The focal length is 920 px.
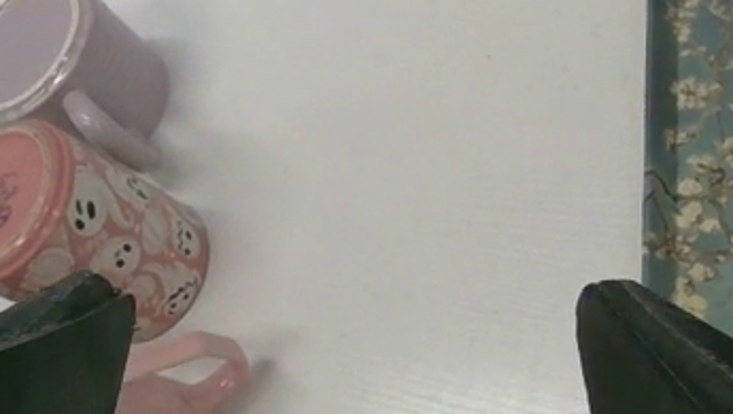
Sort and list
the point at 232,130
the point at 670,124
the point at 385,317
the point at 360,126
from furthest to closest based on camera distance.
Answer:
1. the point at 232,130
2. the point at 360,126
3. the point at 385,317
4. the point at 670,124

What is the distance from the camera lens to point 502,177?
451 millimetres

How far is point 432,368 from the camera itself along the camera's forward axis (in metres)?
0.43

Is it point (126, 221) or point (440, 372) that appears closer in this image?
point (440, 372)

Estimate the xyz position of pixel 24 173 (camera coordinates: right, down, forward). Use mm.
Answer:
(-164, -17, 439)

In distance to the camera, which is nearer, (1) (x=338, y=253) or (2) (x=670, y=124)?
(2) (x=670, y=124)

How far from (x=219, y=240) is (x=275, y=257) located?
4.1cm

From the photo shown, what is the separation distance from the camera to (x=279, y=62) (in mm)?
549

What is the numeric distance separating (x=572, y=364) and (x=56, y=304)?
1.023ft

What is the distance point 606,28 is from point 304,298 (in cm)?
20.5

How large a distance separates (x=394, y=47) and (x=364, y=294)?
144 millimetres

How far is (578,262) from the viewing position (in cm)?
41.7

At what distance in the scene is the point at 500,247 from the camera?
1.434 feet

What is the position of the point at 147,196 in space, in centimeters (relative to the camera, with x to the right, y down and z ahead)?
(-11.5, -0.6, 48.4)

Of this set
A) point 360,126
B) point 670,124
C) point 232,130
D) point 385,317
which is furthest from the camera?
point 232,130

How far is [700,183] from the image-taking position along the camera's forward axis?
40.1 cm

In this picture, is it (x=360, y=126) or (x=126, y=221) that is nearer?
(x=126, y=221)

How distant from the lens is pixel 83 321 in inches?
4.97

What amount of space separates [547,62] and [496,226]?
9.0 cm

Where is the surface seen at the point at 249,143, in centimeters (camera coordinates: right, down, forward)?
(-6.8, -3.8, 53.5)

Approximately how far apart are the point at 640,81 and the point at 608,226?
7.5 centimetres

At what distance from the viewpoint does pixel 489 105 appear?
0.47 metres

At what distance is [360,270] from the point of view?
18.43 inches
